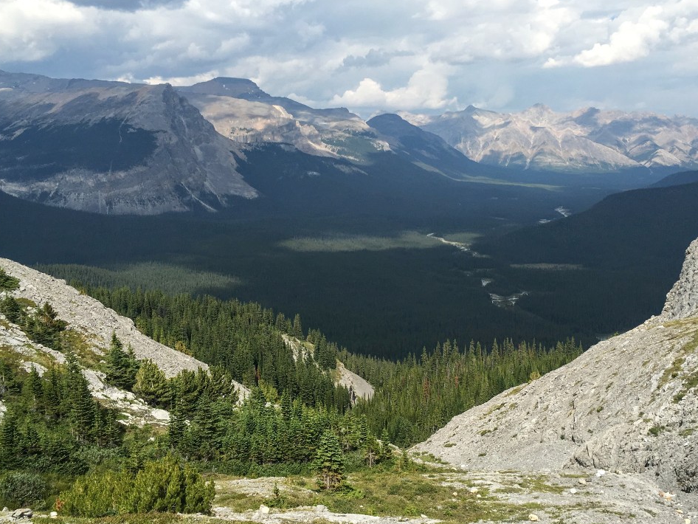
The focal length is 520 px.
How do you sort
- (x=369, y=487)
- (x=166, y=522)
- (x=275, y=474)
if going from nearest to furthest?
(x=166, y=522) → (x=369, y=487) → (x=275, y=474)

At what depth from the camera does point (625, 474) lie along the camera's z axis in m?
49.9

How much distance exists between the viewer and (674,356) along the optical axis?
62.1 meters

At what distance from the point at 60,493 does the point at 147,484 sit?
13571 mm

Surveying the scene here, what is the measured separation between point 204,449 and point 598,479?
49.3m

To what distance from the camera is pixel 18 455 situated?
5672 cm

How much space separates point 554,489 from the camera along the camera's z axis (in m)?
49.5

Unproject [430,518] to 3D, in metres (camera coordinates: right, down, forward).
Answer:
(6.50, 20.01, 41.62)

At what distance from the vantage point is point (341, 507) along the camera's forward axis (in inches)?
1832

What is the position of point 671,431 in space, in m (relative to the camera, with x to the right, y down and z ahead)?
(32.47, 17.01, 51.34)

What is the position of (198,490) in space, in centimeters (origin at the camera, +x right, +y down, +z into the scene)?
(-1160, 1779, 4277)

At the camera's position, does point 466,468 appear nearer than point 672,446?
No

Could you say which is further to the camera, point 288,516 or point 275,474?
point 275,474

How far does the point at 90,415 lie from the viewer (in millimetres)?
71005

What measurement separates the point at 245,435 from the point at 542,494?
1759 inches

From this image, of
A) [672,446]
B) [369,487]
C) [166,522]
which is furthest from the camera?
[369,487]

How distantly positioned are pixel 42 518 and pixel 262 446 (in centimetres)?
3903

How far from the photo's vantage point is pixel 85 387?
237 feet

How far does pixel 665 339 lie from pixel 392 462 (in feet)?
135

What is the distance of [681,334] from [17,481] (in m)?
76.3

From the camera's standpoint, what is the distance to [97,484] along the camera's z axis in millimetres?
42974

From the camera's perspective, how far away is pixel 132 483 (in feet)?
138
